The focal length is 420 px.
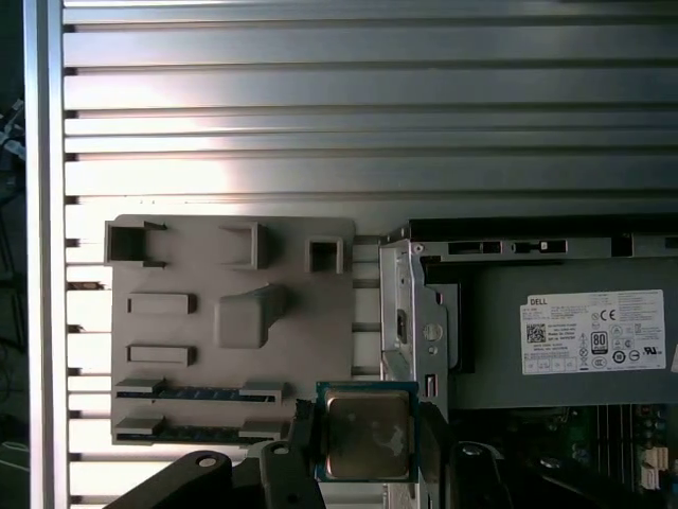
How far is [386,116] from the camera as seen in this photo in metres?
0.38

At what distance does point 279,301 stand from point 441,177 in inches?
7.19

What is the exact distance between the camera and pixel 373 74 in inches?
14.98

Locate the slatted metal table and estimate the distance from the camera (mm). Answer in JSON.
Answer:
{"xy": [319, 106], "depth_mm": 381}

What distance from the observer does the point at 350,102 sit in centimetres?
38.1

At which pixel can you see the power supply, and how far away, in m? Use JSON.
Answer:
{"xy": [572, 334], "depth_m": 0.223}

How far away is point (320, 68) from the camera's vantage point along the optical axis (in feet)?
1.25

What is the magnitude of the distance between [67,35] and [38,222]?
17.5cm

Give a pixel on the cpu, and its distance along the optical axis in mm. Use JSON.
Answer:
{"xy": [368, 433], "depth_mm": 148}

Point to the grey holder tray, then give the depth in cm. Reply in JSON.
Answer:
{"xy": [228, 266], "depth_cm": 36.9}

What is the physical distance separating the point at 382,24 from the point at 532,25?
0.448 ft

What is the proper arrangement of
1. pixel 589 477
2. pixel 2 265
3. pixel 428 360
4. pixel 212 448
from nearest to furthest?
pixel 589 477 → pixel 428 360 → pixel 212 448 → pixel 2 265

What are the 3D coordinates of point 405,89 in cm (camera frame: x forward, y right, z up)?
(38.0, 6.0, 15.5)

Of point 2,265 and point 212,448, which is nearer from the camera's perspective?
point 212,448

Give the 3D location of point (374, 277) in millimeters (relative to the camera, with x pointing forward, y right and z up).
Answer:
(382, 32, -15)

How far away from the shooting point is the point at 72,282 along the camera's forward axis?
0.39 metres

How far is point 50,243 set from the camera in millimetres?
388

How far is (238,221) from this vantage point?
1.241 feet

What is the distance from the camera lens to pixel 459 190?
38.0 cm

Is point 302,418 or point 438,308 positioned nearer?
point 302,418

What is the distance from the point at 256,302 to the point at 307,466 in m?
0.14
